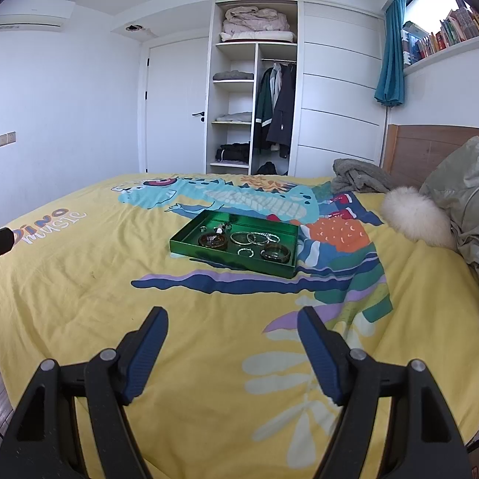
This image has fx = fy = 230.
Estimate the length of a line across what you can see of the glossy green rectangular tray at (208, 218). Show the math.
Actual span ≈ 31.5 cm
Edge pixels: (179, 230), (296, 252)
Span in the image = √((296 − 179)² + (252 − 230)²) = 119 px
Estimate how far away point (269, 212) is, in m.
0.76
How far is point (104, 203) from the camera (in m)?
0.85
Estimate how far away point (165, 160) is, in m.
2.52
